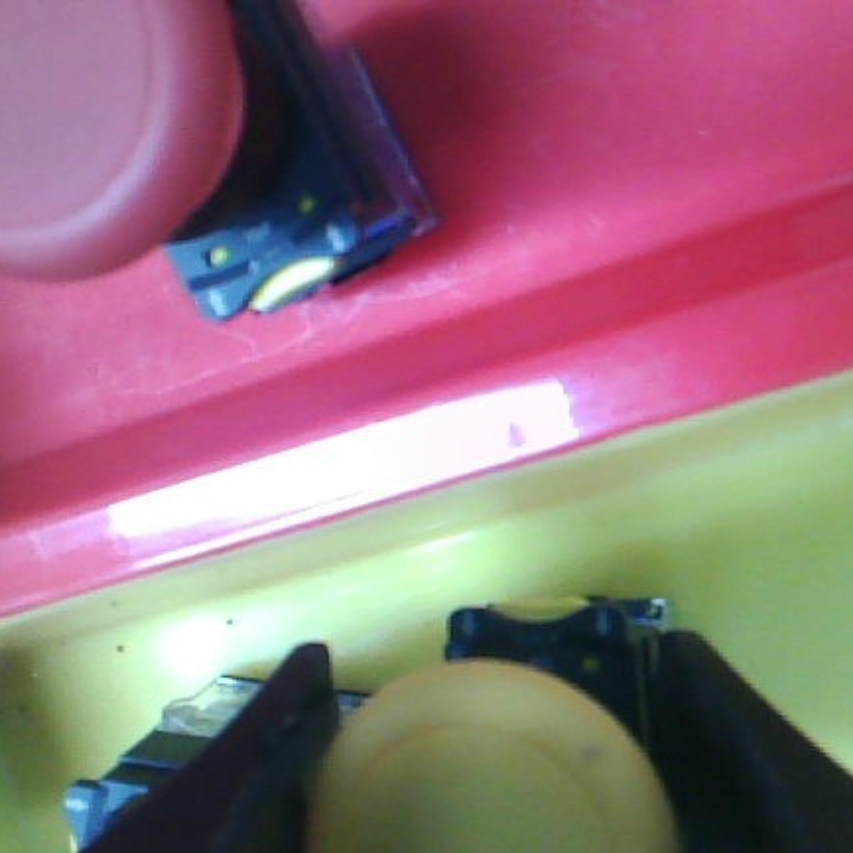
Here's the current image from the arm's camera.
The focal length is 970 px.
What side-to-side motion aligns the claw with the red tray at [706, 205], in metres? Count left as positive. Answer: -0.031
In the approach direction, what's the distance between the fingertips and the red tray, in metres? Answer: 0.059
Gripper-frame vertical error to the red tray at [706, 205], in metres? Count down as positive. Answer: -0.053
